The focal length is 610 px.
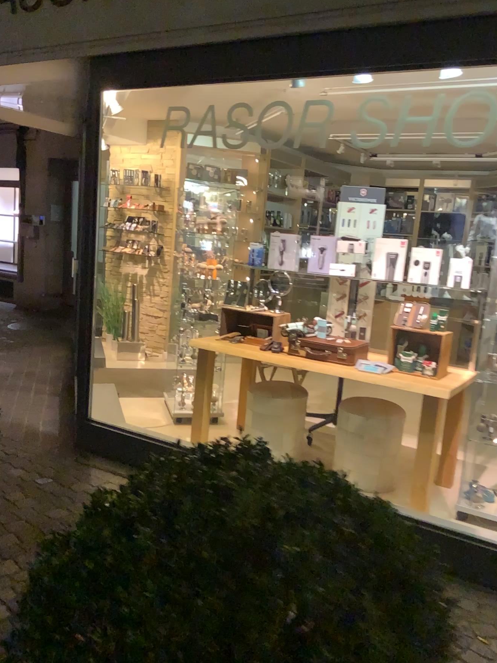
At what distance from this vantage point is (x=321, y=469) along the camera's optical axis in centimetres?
139

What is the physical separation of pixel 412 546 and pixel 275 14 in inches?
100

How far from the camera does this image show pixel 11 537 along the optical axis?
8.93 feet

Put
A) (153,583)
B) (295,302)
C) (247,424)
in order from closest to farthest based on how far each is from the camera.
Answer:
(153,583), (247,424), (295,302)

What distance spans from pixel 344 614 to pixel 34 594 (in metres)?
0.56

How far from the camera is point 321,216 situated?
427 cm

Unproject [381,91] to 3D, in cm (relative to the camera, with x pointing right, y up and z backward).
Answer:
(61, 111, -280)

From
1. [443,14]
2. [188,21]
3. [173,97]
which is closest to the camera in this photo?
[443,14]

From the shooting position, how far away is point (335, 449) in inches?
145

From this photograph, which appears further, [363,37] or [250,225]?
[250,225]

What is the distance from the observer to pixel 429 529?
9.05 ft

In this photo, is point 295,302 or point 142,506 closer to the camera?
point 142,506

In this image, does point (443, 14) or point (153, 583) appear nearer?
point (153, 583)

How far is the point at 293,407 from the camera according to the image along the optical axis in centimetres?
396

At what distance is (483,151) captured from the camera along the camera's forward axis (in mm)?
2580

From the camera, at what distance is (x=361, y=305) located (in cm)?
387

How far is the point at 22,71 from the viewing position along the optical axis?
3871 mm

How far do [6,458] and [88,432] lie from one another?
52 centimetres

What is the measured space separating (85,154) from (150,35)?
2.66 ft

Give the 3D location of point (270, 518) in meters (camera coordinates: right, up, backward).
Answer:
(0.04, -0.33, -1.07)

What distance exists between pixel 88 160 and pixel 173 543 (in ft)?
10.1

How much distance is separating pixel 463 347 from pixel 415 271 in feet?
1.80

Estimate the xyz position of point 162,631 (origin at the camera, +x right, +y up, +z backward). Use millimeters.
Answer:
(-129, -450, -911)
